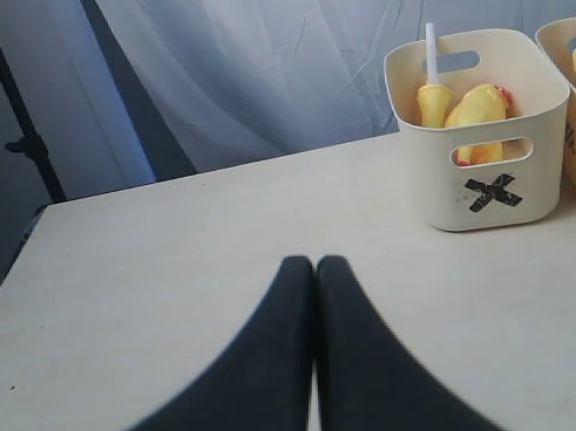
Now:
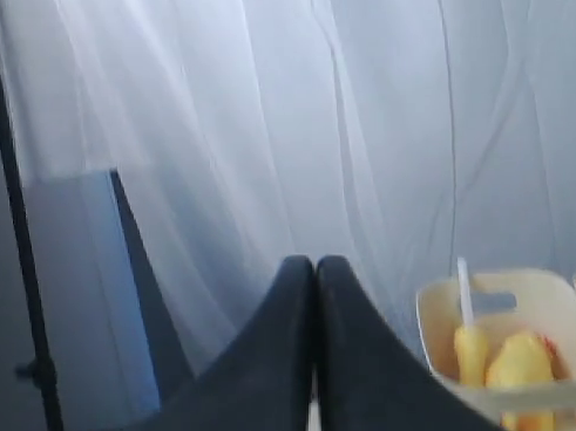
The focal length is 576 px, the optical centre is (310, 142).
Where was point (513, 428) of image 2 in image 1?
[466, 160]
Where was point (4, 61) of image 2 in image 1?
out of view
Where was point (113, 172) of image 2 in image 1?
out of view
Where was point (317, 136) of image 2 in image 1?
out of view
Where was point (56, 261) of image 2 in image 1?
[26, 52]
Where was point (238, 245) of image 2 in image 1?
[208, 25]
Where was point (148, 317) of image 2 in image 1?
[128, 101]
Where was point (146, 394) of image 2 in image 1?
[138, 169]
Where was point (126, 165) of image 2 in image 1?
out of view
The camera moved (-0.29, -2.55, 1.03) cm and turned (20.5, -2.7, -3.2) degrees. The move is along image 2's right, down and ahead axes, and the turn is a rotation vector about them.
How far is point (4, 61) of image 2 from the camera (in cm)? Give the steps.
In image 1: out of view, so can't triangulate
Depth by eye ≈ 93.5 cm
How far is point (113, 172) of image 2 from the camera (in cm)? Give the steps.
In image 1: out of view, so can't triangulate
Depth by eye ≈ 101.5 cm
